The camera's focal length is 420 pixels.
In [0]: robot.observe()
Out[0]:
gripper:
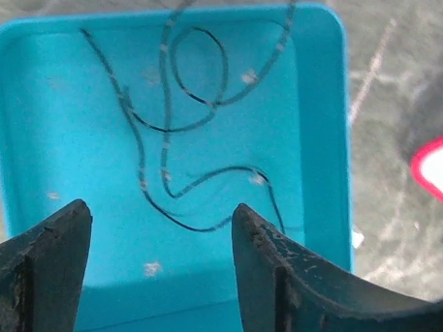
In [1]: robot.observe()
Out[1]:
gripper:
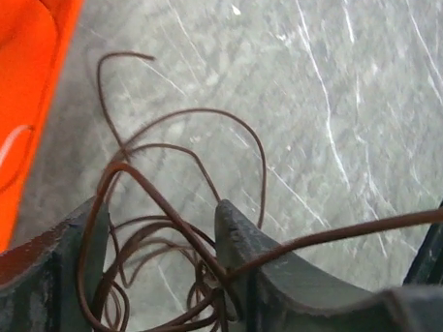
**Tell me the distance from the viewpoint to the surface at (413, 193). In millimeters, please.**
Around 318 mm.

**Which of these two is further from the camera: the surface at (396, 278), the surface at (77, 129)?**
The surface at (396, 278) is the farther one.

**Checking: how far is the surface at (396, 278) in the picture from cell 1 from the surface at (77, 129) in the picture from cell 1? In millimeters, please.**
My estimate is 233 mm.

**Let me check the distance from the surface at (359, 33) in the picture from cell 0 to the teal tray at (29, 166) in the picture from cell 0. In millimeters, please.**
Somewhere around 233 mm.

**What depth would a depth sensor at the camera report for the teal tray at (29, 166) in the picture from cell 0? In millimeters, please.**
It's about 234 mm away.

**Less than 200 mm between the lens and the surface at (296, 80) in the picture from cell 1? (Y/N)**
N.

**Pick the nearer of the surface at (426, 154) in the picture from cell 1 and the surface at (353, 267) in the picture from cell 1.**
That's the surface at (353, 267) in the picture from cell 1.

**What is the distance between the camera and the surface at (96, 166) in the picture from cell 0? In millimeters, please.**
Approximately 247 mm.

